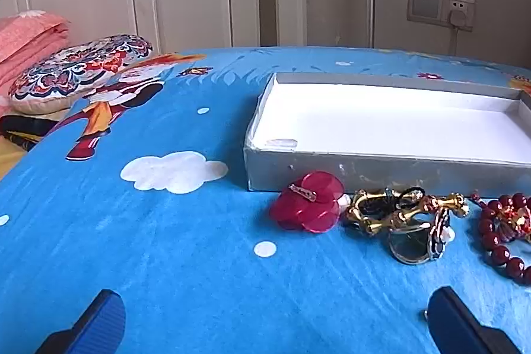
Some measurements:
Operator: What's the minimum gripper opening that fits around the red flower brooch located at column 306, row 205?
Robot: about 0.037m
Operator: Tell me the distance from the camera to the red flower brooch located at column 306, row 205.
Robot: about 0.211m
